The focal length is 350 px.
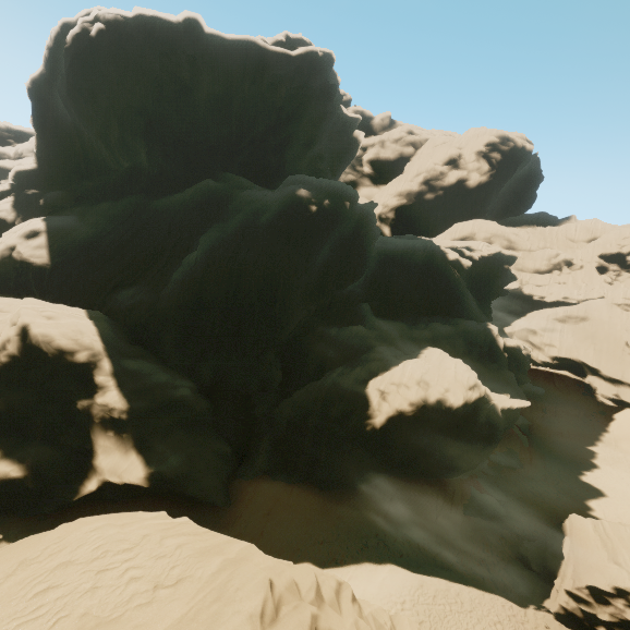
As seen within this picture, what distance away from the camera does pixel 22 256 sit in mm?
34960

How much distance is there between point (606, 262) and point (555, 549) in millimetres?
62283

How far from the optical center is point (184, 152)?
41292mm

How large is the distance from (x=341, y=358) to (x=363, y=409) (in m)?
7.54

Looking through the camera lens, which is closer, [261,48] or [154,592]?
[154,592]

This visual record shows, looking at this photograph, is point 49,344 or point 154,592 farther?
point 49,344

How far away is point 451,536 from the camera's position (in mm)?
25213

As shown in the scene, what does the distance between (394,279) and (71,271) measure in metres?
35.1

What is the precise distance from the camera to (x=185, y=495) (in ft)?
80.0

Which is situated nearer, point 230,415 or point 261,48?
point 230,415

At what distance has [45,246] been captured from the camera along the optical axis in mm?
35901

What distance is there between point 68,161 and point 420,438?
52929 mm

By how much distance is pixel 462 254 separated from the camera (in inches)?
1941

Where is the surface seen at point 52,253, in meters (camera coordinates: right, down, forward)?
(-27.52, -6.50, 35.70)

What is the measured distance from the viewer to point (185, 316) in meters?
33.2

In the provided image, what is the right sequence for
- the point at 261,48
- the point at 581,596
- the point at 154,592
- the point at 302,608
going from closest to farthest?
1. the point at 154,592
2. the point at 302,608
3. the point at 581,596
4. the point at 261,48

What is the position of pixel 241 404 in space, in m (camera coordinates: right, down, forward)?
(-6.81, 8.24, 32.28)

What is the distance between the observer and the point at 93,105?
39.8 metres

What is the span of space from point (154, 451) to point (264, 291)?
50.9 ft

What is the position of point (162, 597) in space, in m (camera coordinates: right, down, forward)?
(-3.21, 5.94, 7.46)

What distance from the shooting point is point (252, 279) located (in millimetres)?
31414

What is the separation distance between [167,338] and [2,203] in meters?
30.5

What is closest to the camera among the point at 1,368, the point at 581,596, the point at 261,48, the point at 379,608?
the point at 379,608
